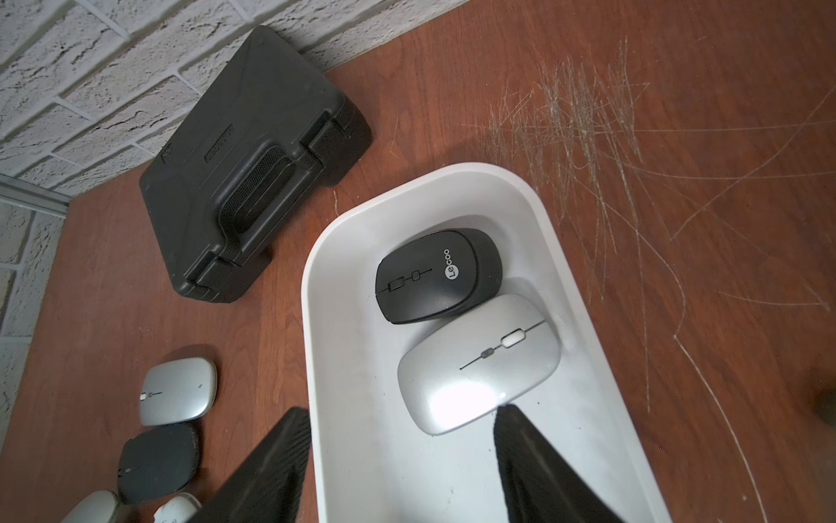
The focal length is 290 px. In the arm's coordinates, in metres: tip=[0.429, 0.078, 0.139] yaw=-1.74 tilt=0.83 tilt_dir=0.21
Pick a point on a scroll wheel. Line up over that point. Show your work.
Scroll wheel: at (509, 340)
Spot straight below the gripper: (466, 389)
Error right in the picture ≈ 0.029 m
Error up in the picture ≈ 0.028 m
Picture right, in the arm's axes = (cos(yaw), sin(yaw)) = (cos(-1.74), sin(-1.74)) = (-0.168, -0.986)
Picture up, in the arm's axes = (-sin(yaw), cos(yaw)) = (0.986, -0.168)
Move = error right * picture right + error up * picture up = 0.029 * (-0.168, -0.986) + 0.028 * (0.986, -0.168) = (0.023, -0.033) m
Goal = tip + move = (0.429, 0.078) + (0.023, -0.033) = (0.452, 0.045) m
Length of the move = sqrt(0.023^2 + (-0.033)^2) = 0.040 m
Lined up before the move (within 0.02 m)? 0.040 >= 0.02, so no
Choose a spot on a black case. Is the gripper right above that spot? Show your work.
Black case: at (274, 133)
Spot straight below the gripper: (466, 389)
Error right in the picture ≈ -0.155 m
Error up in the picture ≈ 0.196 m
Picture right, in the arm's axes = (cos(yaw), sin(yaw)) = (cos(-1.74), sin(-1.74)) = (-0.168, -0.986)
Picture up, in the arm's axes = (-sin(yaw), cos(yaw)) = (0.986, -0.168)
Move = error right * picture right + error up * picture up = -0.155 * (-0.168, -0.986) + 0.196 * (0.986, -0.168) = (0.219, 0.120) m
Goal = tip + move = (0.429, 0.078) + (0.219, 0.120) = (0.648, 0.198) m
Length of the move = sqrt(0.219^2 + 0.120^2) = 0.250 m
Lined up (within 0.02 m)? 0.250 >= 0.02, so no
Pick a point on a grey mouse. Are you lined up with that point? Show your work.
Grey mouse: at (181, 384)
Spot straight below the gripper: (466, 389)
Error right in the picture ≈ -0.291 m
Error up in the picture ≈ -0.011 m
Picture right, in the arm's axes = (cos(yaw), sin(yaw)) = (cos(-1.74), sin(-1.74)) = (-0.168, -0.986)
Picture up, in the arm's axes = (-sin(yaw), cos(yaw)) = (0.986, -0.168)
Move = error right * picture right + error up * picture up = -0.291 * (-0.168, -0.986) + (-0.011) * (0.986, -0.168) = (0.038, 0.289) m
Goal = tip + move = (0.429, 0.078) + (0.038, 0.289) = (0.467, 0.367) m
Length of the move = sqrt(0.038^2 + 0.289^2) = 0.291 m
Lined up (within 0.02 m)? 0.291 >= 0.02, so no
